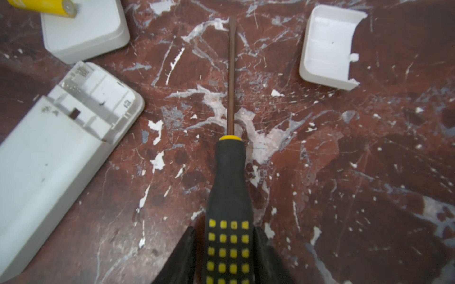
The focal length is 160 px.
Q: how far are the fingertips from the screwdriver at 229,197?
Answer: 28 millimetres, roughly.
